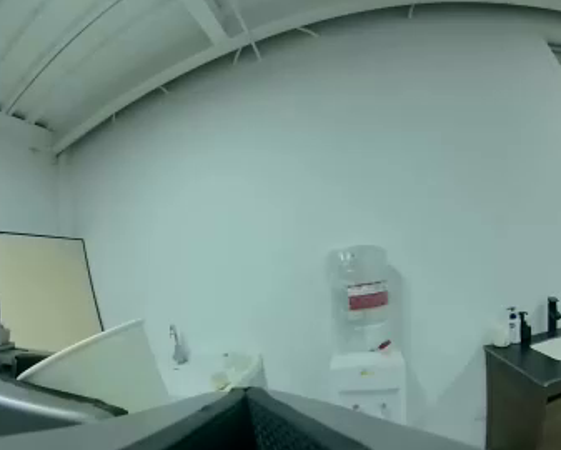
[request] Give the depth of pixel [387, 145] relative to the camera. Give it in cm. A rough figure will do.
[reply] 127 centimetres
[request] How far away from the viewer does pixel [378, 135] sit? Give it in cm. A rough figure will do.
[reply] 129 centimetres
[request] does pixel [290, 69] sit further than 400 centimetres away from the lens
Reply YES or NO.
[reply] NO
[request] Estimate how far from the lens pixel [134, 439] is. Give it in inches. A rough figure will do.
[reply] 2 inches
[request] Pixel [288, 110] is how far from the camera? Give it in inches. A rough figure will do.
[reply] 56 inches
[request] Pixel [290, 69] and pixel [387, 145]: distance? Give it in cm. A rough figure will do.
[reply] 75 centimetres
